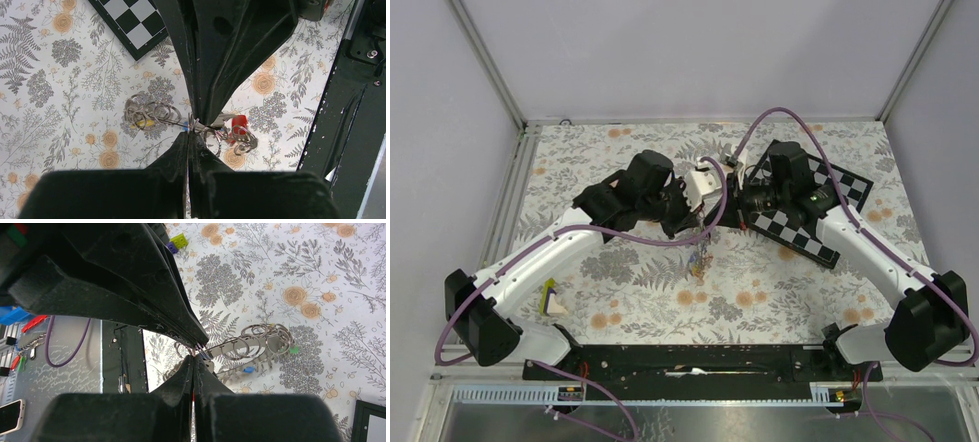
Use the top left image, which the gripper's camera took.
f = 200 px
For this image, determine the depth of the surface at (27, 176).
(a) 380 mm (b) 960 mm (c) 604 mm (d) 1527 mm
a
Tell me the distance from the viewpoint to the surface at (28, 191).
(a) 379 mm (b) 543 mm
a
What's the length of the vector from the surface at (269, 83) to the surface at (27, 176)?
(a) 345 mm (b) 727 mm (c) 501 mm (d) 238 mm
c
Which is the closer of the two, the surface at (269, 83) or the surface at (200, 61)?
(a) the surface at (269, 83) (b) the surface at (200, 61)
b
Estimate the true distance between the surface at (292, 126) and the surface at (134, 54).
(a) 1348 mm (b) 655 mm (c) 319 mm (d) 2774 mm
c
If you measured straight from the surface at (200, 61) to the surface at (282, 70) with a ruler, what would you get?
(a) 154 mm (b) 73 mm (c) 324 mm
c
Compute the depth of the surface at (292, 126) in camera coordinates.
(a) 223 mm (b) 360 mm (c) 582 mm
b
